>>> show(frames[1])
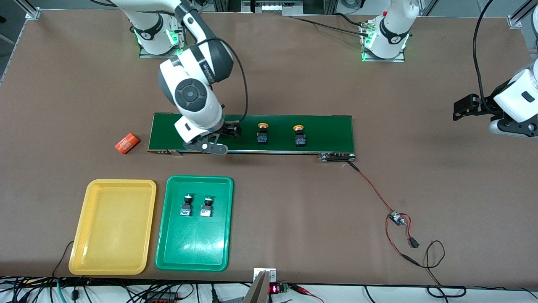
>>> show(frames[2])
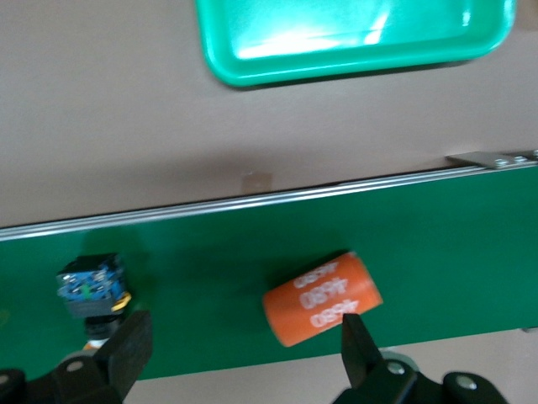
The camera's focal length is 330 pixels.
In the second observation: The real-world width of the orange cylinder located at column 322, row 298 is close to 0.043 m.
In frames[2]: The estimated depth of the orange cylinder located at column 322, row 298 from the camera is 0.232 m.
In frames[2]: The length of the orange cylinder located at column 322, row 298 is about 0.081 m.
